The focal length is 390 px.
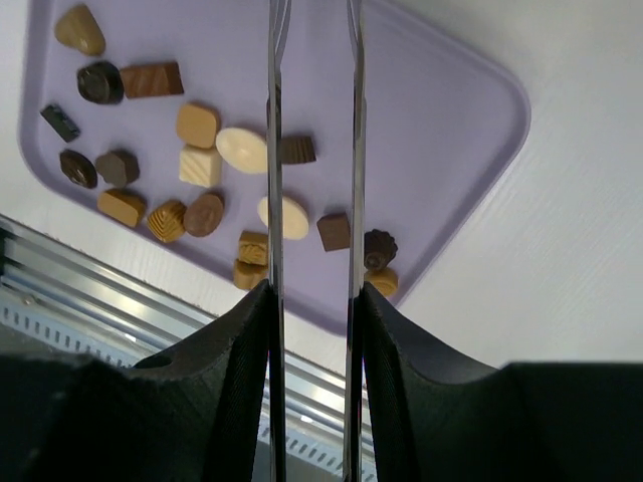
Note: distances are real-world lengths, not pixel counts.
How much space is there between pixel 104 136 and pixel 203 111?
0.086 metres

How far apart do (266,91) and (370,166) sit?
0.268 ft

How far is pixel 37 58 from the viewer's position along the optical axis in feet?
0.860

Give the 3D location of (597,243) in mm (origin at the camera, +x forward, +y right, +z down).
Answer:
(262, 184, 2)

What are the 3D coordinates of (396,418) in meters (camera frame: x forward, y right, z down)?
(0.067, 0.013, 0.031)

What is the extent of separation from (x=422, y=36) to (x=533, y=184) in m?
0.116

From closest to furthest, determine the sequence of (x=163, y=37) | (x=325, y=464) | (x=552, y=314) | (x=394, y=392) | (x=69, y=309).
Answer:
(x=394, y=392) → (x=163, y=37) → (x=552, y=314) → (x=69, y=309) → (x=325, y=464)

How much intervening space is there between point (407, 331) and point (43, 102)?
1.012 ft

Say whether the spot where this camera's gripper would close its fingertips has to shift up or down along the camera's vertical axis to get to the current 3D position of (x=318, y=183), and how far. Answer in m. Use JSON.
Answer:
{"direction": "up", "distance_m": 0.058}

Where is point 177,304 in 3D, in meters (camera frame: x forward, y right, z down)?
(0.349, -0.130, 0.057)

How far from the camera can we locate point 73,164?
28.7 cm

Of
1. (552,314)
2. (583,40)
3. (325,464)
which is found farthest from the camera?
(325,464)

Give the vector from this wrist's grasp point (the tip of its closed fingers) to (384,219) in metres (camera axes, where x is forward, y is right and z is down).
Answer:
(0.127, 0.046, -0.033)

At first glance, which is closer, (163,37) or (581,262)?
(163,37)

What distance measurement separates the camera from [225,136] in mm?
253

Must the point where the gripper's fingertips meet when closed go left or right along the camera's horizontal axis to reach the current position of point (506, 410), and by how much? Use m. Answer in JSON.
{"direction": "right", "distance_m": 0.020}

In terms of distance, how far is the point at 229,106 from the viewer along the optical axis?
0.258 meters

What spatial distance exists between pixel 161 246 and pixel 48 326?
0.611 feet

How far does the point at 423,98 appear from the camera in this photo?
0.237 m

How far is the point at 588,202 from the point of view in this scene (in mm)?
251

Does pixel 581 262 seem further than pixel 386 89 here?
Yes

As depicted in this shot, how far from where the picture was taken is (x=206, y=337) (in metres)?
0.094

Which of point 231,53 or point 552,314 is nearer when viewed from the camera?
point 231,53

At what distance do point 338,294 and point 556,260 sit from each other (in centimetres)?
15.9

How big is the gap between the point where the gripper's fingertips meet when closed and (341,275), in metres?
0.156

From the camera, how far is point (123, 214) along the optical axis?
29.1 cm

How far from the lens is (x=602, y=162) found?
0.782 feet
